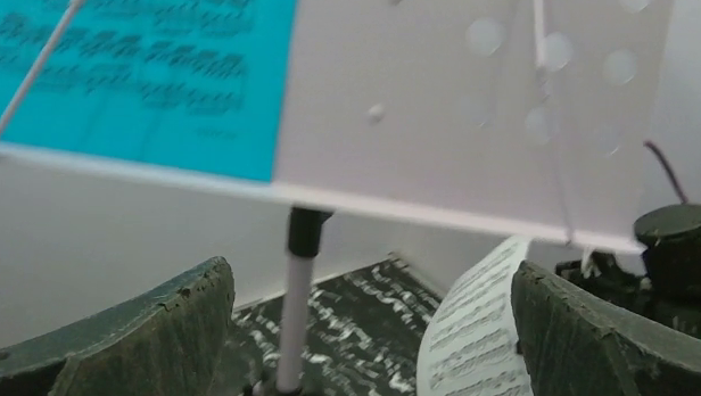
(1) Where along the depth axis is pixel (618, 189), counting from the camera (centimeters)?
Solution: 28.7 cm
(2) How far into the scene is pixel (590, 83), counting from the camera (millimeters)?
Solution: 281 mm
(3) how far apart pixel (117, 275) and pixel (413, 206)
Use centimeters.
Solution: 62.8 cm
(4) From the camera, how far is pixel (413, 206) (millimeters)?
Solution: 276 mm
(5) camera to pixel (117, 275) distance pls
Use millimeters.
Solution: 758 mm
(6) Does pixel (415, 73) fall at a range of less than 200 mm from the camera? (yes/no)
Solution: no
